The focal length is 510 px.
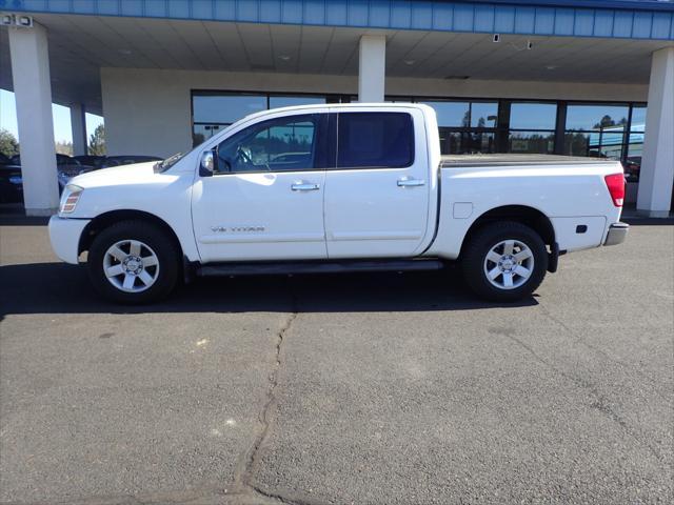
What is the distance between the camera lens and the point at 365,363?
4.01 meters

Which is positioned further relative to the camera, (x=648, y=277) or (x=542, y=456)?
(x=648, y=277)

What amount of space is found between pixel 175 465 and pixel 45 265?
18.5 ft

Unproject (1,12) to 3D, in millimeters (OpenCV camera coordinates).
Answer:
(-6860, -4921, 10500)

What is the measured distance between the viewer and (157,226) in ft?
17.5

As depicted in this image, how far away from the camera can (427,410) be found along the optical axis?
330 cm

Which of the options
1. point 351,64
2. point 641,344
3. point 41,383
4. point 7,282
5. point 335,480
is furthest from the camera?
point 351,64

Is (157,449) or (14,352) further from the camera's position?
(14,352)

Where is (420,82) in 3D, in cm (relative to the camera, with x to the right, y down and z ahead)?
(271, -550, 1661)

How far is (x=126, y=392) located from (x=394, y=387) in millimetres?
1848

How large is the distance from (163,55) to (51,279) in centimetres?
930

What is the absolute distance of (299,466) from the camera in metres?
2.73

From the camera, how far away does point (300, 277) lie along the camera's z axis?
671 cm

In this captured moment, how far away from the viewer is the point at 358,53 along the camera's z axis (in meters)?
13.1

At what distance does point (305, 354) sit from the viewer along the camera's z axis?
418cm

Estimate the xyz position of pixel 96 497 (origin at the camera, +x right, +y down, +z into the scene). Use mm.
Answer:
(-1169, 1189, 2494)

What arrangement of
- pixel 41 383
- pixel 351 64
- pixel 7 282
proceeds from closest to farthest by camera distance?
1. pixel 41 383
2. pixel 7 282
3. pixel 351 64

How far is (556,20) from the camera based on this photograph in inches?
436

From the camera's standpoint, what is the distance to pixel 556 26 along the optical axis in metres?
11.1

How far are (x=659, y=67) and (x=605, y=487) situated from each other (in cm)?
1339

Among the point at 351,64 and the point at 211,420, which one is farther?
the point at 351,64

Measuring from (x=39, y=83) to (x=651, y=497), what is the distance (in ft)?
42.6

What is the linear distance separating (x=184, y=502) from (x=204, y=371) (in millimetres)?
1443
